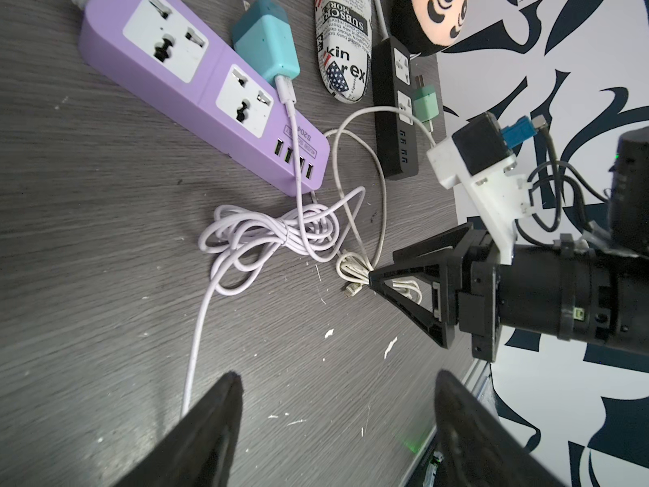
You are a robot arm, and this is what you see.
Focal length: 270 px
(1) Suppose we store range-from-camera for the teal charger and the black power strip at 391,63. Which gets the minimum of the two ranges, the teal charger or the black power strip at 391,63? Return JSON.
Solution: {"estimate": "the teal charger"}
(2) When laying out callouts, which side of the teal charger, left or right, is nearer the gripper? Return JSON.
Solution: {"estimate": "right"}
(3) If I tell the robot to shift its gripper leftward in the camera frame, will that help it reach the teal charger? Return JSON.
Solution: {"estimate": "yes"}
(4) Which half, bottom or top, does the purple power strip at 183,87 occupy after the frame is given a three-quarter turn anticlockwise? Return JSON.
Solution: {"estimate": "top"}
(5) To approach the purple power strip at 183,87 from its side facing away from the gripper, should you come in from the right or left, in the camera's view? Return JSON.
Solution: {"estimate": "left"}
